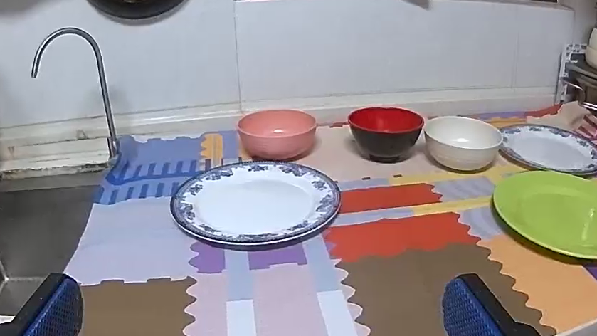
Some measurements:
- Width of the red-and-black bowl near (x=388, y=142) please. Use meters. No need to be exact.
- 0.10 m.
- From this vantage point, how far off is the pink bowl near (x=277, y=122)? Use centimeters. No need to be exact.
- 73 cm.
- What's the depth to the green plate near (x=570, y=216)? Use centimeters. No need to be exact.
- 46 cm.
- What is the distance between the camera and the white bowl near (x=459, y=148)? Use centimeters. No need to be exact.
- 57 cm.
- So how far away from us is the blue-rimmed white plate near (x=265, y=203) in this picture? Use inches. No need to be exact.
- 22 in.
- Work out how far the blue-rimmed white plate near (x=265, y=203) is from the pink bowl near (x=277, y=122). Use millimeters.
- 210 mm.
